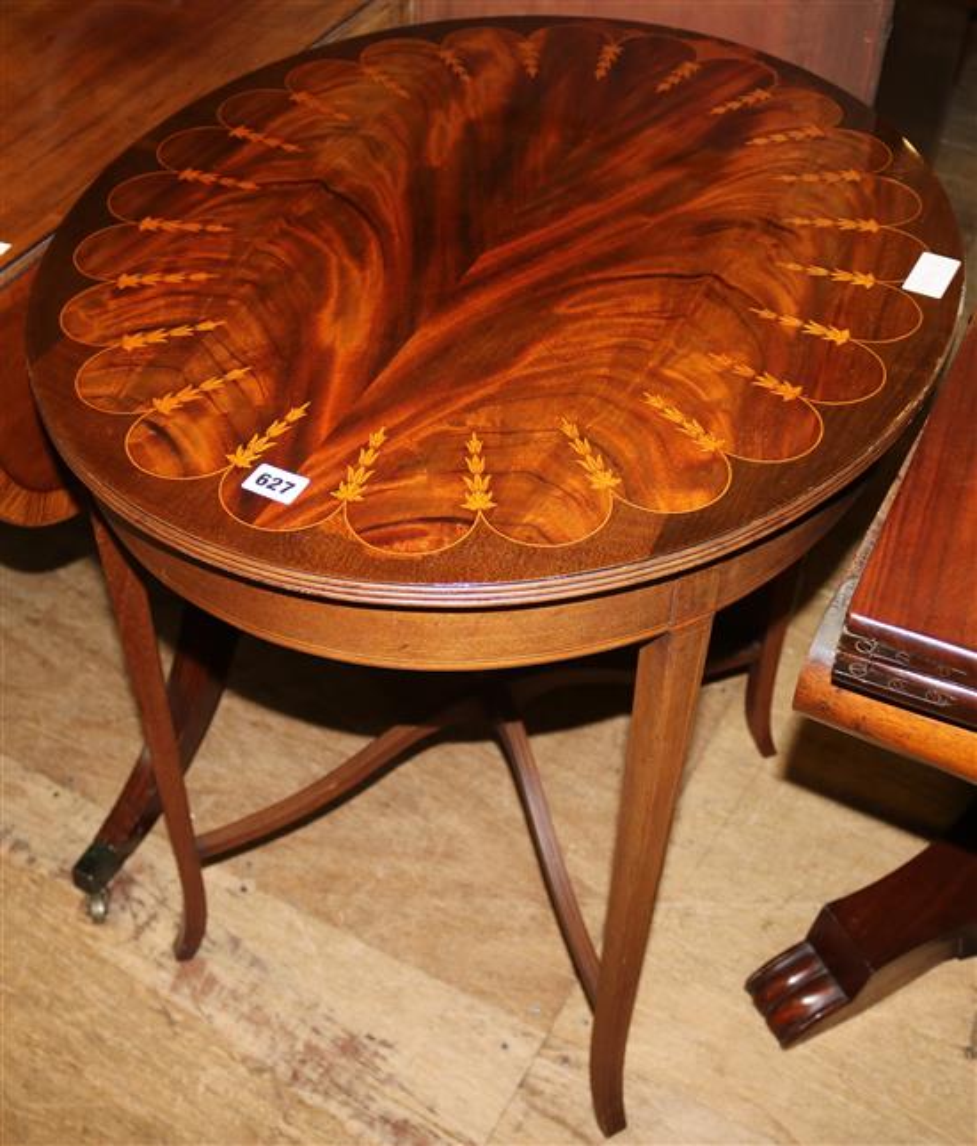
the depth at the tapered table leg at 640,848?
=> 1.75 m
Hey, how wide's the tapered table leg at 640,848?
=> 0.04 m
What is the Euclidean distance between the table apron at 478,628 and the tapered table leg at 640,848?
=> 0.29 m
